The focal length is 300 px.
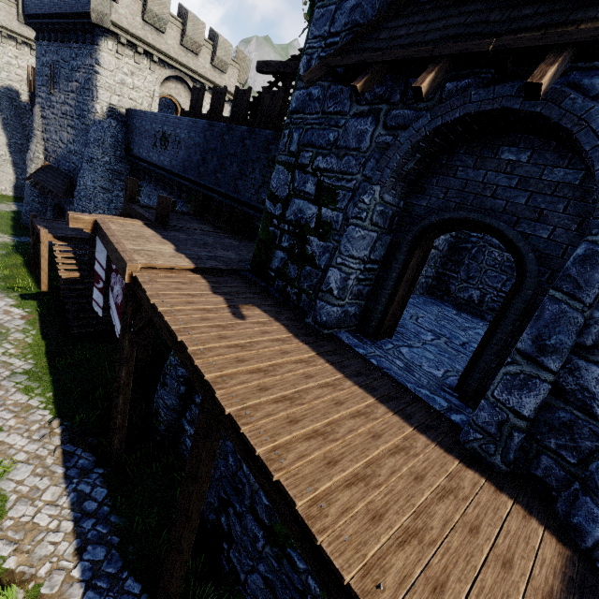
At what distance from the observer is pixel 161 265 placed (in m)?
6.63

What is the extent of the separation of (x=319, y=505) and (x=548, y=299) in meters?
3.40

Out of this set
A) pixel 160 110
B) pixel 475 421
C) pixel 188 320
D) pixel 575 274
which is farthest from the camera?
pixel 160 110

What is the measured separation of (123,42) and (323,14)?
59.0 ft

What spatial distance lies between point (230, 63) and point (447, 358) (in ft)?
87.1

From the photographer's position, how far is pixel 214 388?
371 centimetres

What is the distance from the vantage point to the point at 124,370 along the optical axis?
7.27m

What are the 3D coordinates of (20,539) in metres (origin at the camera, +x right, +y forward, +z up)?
(-5.91, 6.34, -5.08)

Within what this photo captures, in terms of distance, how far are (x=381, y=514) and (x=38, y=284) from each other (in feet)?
64.8

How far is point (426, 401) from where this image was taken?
476 centimetres

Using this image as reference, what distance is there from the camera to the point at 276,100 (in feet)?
37.4

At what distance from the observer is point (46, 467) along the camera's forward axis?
25.3 ft

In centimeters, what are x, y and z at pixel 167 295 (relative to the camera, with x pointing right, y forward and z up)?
(-251, 567, 8)

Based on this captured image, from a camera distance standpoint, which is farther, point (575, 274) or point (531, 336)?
point (531, 336)

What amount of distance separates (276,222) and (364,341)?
11.7 feet

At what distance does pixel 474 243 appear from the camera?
11.4 metres

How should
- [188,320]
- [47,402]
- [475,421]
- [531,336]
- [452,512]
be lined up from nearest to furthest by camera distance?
[452,512] < [531,336] < [475,421] < [188,320] < [47,402]

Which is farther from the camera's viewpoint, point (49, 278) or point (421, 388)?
point (49, 278)

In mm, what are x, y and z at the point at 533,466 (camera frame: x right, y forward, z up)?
(2940, 3756, -2095)

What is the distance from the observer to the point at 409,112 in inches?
191

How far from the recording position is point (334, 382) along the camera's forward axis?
4.61 metres

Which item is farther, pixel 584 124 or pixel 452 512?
pixel 584 124

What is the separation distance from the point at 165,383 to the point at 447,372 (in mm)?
7846
